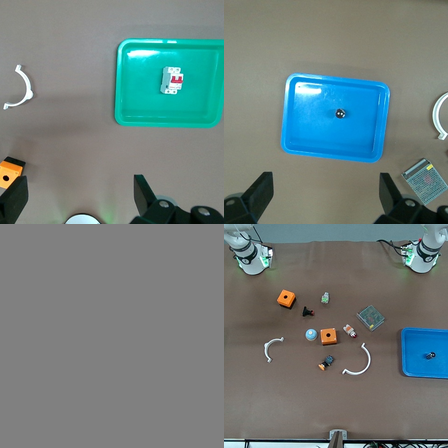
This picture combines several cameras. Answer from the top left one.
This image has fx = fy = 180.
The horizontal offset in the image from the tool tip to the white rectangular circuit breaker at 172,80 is 23.3 cm to the right.
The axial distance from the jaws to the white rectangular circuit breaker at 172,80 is 34.2 cm.
